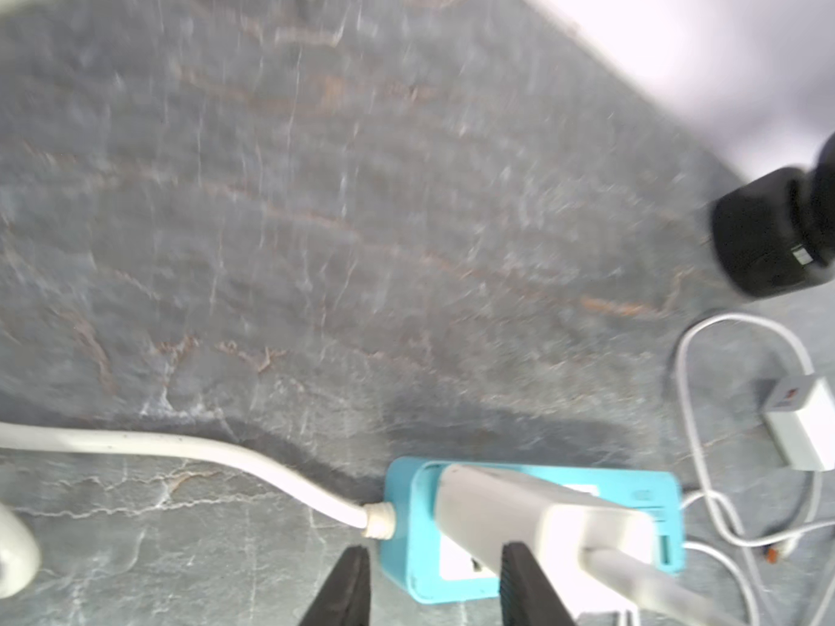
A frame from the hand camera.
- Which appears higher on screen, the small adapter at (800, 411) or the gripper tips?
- the small adapter at (800, 411)
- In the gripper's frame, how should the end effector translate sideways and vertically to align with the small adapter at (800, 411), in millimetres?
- right by 275 mm and down by 94 mm
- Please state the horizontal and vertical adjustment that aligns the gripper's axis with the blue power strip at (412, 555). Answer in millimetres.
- left by 6 mm and down by 54 mm
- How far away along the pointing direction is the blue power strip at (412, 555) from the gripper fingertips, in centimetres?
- 4.3 cm
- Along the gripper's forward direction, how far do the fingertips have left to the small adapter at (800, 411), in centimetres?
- 18.3 cm
